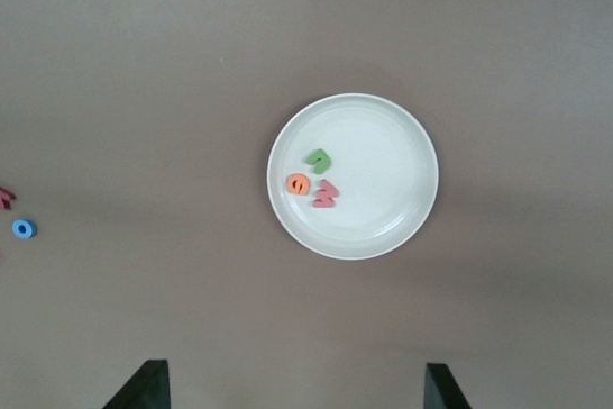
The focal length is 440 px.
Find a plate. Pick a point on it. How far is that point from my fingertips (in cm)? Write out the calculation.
Where the fingertips would meet: pixel (300, 372), depth ≈ 16.4 cm
Plate: pixel (357, 142), depth ≈ 51.0 cm
Ahead = object depth - fingertip depth = 51.0 - 16.4 = 34.6 cm
Right of the fingertips ≈ 4.4 cm
Down from the fingertips ≈ -14.4 cm
Total distance = √(ahead² + right² + down²) = √(34.6² + 4.4² + (-14.4)²) = 37.7 cm
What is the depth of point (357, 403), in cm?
63.2
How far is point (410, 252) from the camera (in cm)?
55.6
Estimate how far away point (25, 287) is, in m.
0.591
